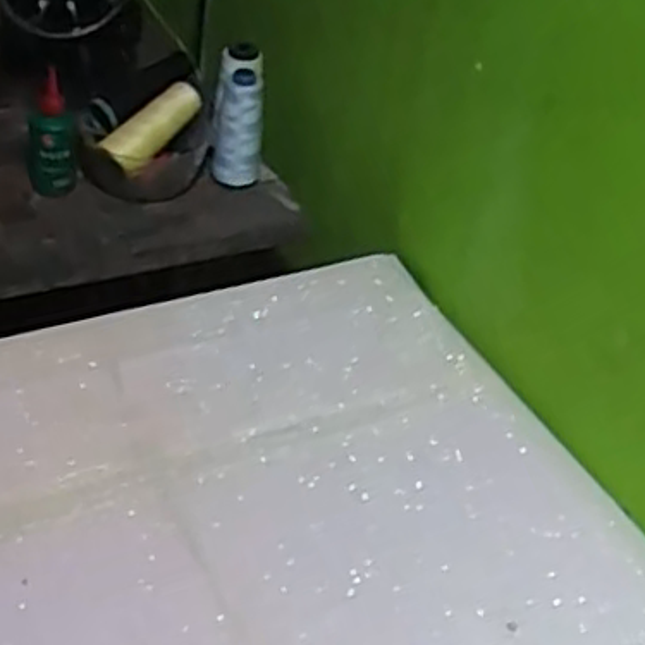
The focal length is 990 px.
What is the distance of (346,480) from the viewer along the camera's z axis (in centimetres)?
67.8

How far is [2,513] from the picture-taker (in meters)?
0.632

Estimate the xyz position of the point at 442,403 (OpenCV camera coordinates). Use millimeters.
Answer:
(88, 59, 746)

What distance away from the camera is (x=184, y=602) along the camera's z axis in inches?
23.93

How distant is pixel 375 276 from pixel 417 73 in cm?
17.5

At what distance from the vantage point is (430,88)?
0.766 meters

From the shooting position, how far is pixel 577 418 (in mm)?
732

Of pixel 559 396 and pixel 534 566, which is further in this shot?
pixel 559 396

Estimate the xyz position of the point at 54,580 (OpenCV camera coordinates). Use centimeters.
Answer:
(-16.2, 15.5, 60.3)

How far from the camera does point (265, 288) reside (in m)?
0.816

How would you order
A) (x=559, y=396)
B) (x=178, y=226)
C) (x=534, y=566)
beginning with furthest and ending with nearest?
(x=178, y=226), (x=559, y=396), (x=534, y=566)

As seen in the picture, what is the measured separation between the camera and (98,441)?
0.680 m

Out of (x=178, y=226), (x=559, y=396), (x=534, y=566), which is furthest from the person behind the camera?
(x=178, y=226)

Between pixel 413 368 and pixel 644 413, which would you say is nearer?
pixel 644 413

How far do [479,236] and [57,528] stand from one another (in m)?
0.374

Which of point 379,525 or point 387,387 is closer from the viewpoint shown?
point 379,525

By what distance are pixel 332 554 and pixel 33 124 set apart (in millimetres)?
464

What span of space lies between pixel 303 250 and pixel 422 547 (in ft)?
1.103

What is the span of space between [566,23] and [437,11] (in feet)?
0.342

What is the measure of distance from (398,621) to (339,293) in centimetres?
29.5

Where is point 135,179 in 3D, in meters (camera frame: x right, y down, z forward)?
(-0.170, -0.129, 0.884)

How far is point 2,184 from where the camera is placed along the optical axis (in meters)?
0.883

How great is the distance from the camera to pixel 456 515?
26.49 inches
